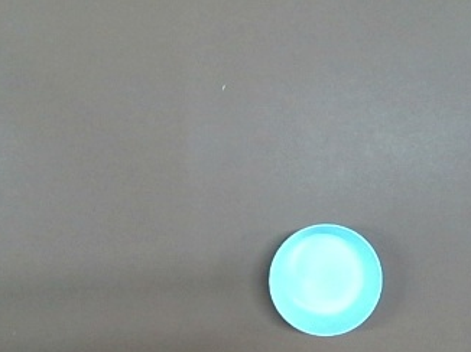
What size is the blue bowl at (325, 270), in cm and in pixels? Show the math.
Actual size: about 12.2 cm
Edge pixels: (269, 279), (382, 279)
Size in pixels = 382 - 269 = 113 px
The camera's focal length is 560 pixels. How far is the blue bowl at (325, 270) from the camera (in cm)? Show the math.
Depth = focal length * actual size / size in pixels = 560 * 12.2 / 113 = 60.5 cm
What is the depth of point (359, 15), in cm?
60.3
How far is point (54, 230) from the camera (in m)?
0.637
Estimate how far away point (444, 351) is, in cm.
64.3
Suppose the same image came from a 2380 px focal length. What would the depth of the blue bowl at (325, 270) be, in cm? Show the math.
Depth = focal length * actual size / size in pixels = 2380 * 12.2 / 113 = 257.0 cm
